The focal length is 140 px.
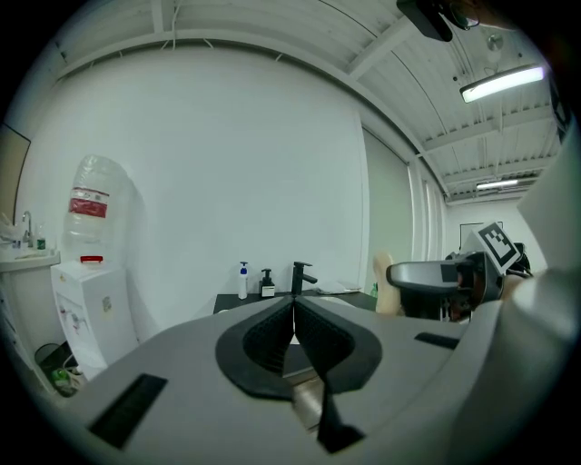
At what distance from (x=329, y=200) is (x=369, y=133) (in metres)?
1.47

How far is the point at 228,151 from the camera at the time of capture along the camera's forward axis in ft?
2.10

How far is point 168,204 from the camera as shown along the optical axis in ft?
1.71

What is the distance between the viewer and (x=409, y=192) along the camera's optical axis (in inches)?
72.74

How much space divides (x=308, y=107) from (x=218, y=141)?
0.76 metres

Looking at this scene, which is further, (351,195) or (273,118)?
(351,195)

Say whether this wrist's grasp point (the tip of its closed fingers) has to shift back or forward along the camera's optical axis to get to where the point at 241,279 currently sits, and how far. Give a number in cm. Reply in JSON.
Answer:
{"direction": "forward", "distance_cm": 47.3}

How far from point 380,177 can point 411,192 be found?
3.527 feet

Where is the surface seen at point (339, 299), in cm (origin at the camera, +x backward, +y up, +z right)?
(-67.6, -37.7, 26.8)

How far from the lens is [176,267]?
0.52 meters

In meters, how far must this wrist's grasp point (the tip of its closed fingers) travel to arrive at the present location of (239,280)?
0.56

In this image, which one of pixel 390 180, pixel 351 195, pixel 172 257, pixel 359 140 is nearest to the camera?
pixel 172 257

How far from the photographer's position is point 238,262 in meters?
0.64

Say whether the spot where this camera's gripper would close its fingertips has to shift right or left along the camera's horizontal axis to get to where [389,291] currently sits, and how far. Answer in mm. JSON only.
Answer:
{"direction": "right", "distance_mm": 103}

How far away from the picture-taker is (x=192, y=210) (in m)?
0.57

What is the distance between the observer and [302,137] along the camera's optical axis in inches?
32.53

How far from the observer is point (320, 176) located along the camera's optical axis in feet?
2.83

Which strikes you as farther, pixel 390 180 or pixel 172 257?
pixel 390 180

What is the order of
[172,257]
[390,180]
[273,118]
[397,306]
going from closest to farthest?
1. [397,306]
2. [172,257]
3. [273,118]
4. [390,180]

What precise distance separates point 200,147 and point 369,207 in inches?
49.22

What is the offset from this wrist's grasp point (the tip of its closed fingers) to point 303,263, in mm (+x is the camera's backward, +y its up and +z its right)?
(-586, -122, 60)

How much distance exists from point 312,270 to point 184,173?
88.3cm

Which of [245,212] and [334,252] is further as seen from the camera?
[334,252]

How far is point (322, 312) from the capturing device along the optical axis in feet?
0.26

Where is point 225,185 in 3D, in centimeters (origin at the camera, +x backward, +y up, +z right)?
(-63.4, 22.3, -32.6)

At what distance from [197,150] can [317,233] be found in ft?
2.71

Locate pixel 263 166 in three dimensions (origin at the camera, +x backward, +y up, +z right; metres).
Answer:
(-0.715, 0.353, -0.149)
